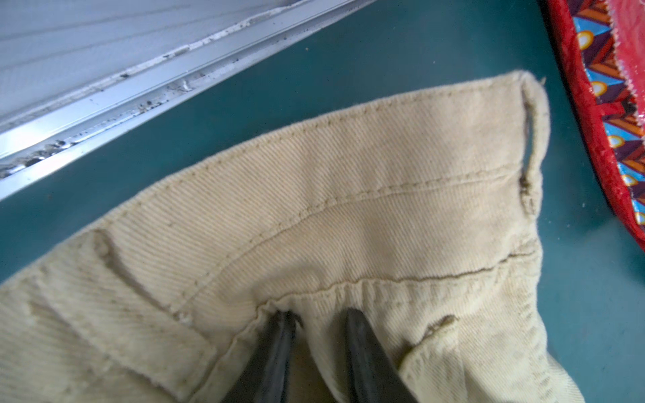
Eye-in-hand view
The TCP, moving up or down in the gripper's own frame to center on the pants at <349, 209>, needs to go 0.045 m up.
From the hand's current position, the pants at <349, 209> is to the right.
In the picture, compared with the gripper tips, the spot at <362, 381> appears lower.
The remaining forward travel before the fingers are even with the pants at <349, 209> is 0.013 m.
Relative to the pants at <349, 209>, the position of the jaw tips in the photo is lower.
